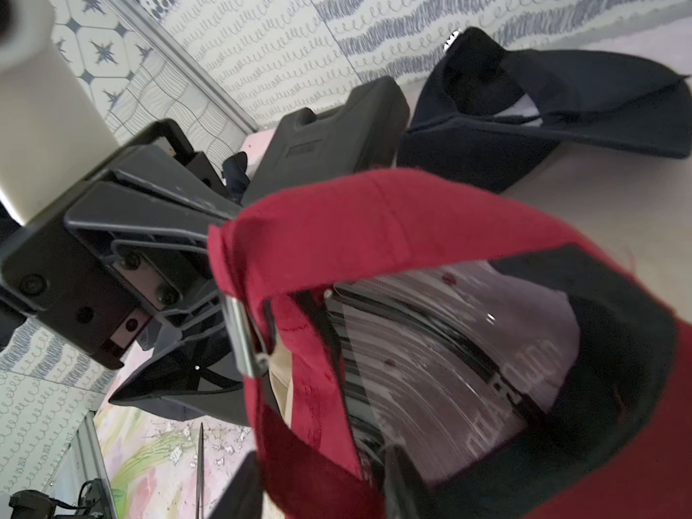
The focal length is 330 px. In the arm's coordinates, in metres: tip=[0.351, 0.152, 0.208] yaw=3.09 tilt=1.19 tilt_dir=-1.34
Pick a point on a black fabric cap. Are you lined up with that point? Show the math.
Black fabric cap: at (611, 100)
Where the gripper would land if lowered straight down: (489, 511)
Gap right in the image ~ 0.172 m
Gap up in the image ~ 0.245 m
Image right, in the arm's axes = (cos(yaw), sin(yaw)) = (cos(3.09), sin(3.09)) = (-0.999, 0.052)
Image up, in the arm's axes = (-sin(yaw), cos(yaw)) = (-0.052, -0.999)
Move = gap right * image right + gap up * image up = 0.172 * (-0.999, 0.052) + 0.245 * (-0.052, -0.999) = (-0.185, -0.236) m
New position = tip + move = (0.351, 0.152) + (-0.185, -0.236) = (0.166, -0.084) m
Distance to move = sqrt((-0.185)**2 + (-0.236)**2) = 0.300 m
Lined up (within 0.02 m)? 0.300 >= 0.02, so no
